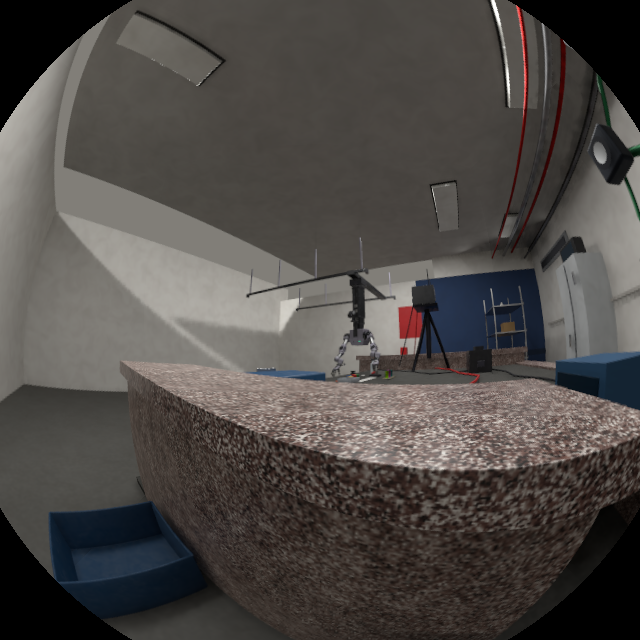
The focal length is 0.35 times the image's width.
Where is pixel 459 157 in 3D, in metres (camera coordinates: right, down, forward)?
(2.123, -2.473, 2.293)

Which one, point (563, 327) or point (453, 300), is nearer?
point (563, 327)

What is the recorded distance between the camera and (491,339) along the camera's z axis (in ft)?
15.662

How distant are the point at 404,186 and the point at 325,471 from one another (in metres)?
4.183

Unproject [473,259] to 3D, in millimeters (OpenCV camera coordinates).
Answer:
(4448, -1753, 5260)

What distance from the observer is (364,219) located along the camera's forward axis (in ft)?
14.382

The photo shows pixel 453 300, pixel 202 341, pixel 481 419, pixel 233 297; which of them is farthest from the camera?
pixel 233 297

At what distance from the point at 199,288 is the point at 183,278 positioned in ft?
1.967

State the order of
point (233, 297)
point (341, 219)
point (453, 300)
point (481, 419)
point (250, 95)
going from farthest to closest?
point (233, 297), point (453, 300), point (341, 219), point (250, 95), point (481, 419)

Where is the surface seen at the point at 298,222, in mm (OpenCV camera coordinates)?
(-470, -2129, 4555)

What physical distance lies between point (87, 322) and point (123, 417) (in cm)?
275.7

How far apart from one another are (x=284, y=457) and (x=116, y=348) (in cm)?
586.4

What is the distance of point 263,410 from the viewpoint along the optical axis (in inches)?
15.29

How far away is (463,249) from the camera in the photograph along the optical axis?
519.7 centimetres

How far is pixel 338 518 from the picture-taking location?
233 millimetres

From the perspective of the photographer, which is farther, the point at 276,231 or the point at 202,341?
the point at 202,341

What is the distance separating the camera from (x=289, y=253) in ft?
20.029

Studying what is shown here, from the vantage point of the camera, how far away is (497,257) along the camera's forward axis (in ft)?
15.890

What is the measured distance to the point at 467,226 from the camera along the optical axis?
161.18 inches

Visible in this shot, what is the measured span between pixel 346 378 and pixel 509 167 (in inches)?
166.48

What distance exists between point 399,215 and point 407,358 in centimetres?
290.2

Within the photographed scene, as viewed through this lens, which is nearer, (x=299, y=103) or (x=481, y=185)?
(x=299, y=103)

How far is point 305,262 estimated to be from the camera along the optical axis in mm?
6746
